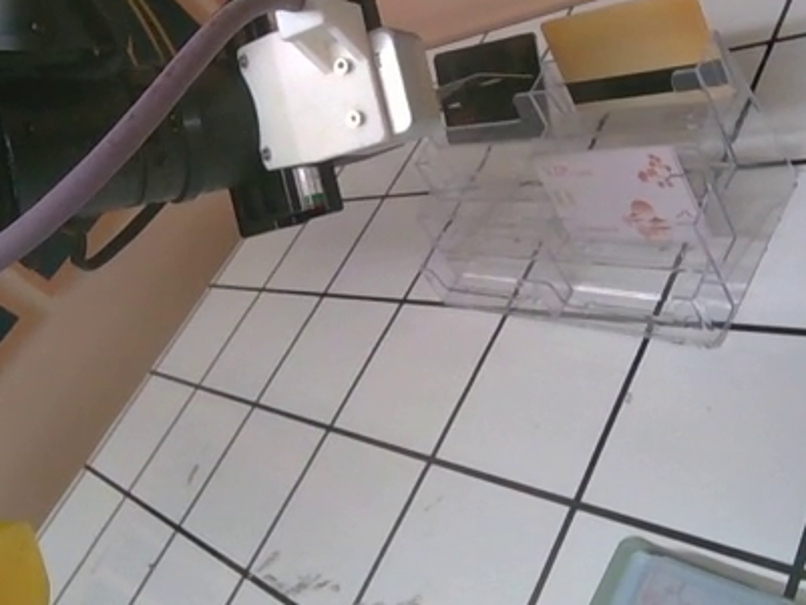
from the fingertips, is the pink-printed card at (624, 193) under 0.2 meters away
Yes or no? no
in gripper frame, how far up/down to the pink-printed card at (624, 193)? 0.067 meters down
